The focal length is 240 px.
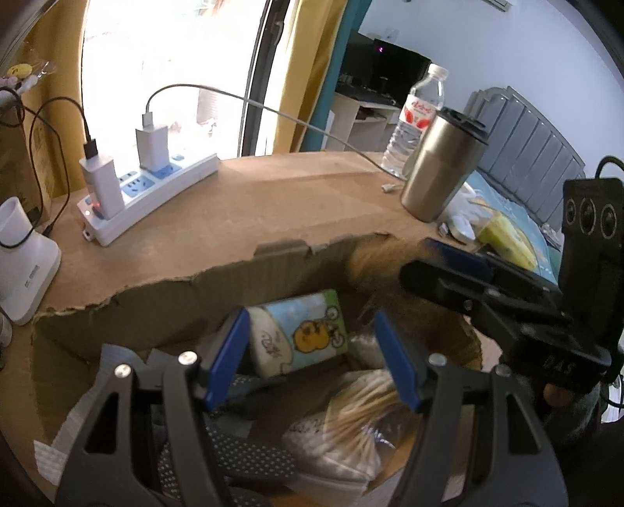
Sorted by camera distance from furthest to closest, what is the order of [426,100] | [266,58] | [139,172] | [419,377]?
1. [266,58]
2. [426,100]
3. [139,172]
4. [419,377]

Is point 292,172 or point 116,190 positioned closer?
point 116,190

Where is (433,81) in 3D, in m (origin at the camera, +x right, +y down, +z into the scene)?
(0.199, -0.276, 0.274)

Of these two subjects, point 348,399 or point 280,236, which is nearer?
point 348,399

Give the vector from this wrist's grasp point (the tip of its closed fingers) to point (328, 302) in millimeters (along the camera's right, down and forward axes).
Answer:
(12, -2, 26)

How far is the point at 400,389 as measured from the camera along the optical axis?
7.7 cm

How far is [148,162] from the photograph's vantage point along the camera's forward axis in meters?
0.219

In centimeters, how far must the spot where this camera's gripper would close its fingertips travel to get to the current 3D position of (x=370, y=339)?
5.0

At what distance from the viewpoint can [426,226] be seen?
32.8cm

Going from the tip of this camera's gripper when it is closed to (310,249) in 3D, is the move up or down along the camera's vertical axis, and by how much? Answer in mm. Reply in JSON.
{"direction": "up", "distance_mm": 37}

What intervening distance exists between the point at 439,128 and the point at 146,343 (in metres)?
0.368

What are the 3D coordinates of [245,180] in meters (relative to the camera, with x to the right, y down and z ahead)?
(-0.085, -0.094, 0.297)

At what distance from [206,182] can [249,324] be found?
228mm

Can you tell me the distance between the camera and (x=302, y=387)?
0.482 ft

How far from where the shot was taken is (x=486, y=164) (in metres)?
1.544

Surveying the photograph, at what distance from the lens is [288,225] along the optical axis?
25.8cm

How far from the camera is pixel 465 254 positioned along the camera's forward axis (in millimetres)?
142

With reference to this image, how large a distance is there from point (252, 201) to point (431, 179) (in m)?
0.234

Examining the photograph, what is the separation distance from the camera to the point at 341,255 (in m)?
0.163

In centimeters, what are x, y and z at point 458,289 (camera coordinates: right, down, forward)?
(7.0, 1.8, 9.6)

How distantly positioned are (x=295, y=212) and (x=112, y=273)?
20.9 cm

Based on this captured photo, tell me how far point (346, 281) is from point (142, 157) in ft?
0.881

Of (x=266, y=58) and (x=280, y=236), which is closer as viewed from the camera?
(x=280, y=236)

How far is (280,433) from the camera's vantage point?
12.1 centimetres

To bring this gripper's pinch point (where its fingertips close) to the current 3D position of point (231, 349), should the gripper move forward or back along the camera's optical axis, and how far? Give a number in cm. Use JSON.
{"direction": "back", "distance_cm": 4.3}

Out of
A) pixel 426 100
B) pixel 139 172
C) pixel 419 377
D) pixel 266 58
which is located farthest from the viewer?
pixel 266 58

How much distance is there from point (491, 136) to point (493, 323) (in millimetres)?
2159
